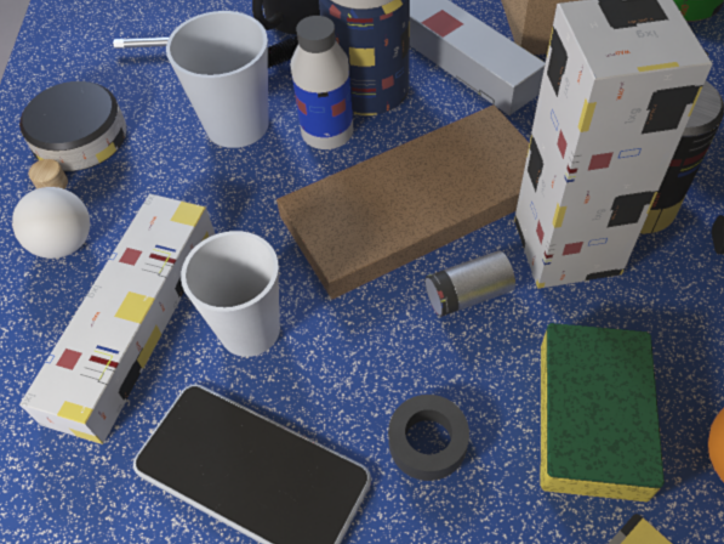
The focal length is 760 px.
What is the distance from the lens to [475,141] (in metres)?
0.65

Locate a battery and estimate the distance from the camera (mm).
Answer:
[469,283], 561 mm

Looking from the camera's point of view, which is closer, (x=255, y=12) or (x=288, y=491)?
(x=288, y=491)

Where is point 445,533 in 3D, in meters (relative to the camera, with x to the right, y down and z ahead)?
(0.054, 0.170, 0.492)

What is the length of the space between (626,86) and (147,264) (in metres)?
0.36

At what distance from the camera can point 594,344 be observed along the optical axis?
52.4 centimetres

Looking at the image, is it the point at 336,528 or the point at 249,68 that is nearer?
the point at 336,528

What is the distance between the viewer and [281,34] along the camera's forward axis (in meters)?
0.78

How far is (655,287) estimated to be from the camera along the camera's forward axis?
1.929 feet

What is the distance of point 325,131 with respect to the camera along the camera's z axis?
66.5cm

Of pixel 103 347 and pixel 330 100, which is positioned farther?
pixel 330 100

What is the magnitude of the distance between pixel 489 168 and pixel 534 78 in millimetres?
115

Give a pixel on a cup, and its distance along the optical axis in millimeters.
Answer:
(226,95), 626 millimeters

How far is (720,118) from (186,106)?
46.6 centimetres

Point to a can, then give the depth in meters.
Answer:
(74,125), 0.664 meters

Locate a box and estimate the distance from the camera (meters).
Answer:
(118, 322), 0.549 meters

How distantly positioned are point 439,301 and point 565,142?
152 mm

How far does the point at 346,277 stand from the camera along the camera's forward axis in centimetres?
58.0

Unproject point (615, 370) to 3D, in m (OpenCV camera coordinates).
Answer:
(0.173, 0.067, 0.512)

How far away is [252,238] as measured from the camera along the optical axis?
530 mm

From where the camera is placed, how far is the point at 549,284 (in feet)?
1.93
